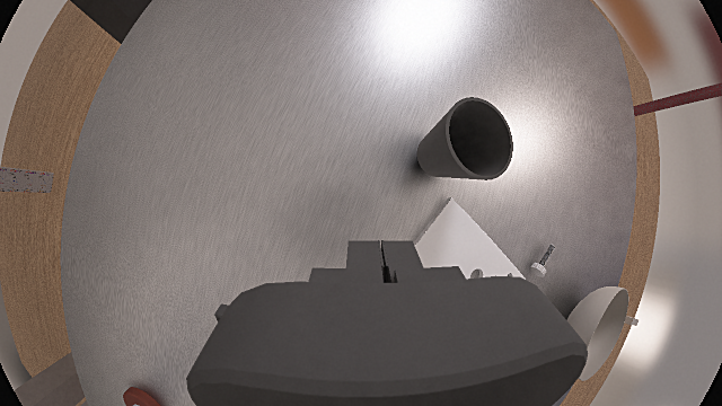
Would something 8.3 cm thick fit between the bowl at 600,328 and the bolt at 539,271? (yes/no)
Yes.
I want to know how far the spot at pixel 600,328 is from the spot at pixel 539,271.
29.3 cm.
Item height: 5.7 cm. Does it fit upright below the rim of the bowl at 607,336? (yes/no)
Yes.
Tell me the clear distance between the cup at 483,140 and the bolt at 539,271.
17.9 cm.
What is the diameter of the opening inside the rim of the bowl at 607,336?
17.2 cm.
